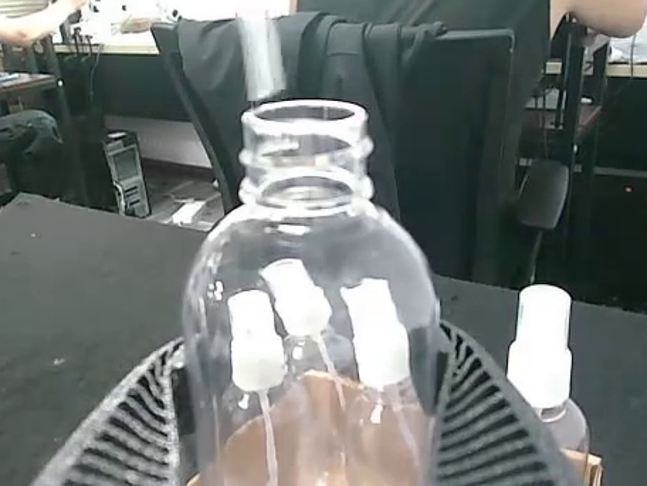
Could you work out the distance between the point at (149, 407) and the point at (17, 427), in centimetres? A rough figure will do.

33 cm

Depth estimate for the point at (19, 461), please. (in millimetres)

363 mm

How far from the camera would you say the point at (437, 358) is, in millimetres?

113 mm

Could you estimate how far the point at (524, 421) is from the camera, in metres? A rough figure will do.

0.10 m

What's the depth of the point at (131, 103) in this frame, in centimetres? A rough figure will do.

218 cm

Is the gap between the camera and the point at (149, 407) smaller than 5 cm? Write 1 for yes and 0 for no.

0

